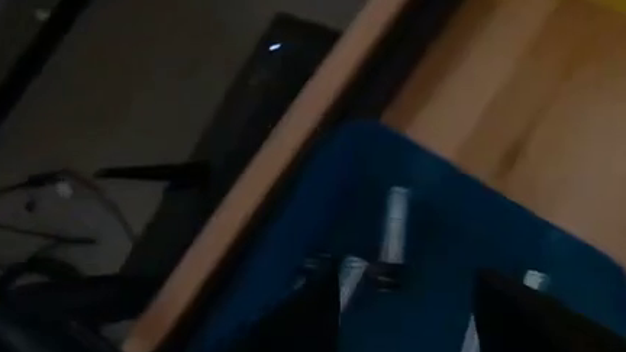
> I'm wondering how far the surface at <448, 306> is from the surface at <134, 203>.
1.14 m
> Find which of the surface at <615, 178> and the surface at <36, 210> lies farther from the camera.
The surface at <36, 210>
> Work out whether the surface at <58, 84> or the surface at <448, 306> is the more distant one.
The surface at <58, 84>
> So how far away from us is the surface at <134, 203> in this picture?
1.23 m
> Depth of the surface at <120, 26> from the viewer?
1.35 m
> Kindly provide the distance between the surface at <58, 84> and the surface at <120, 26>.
0.23 m
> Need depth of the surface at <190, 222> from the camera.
0.60 m
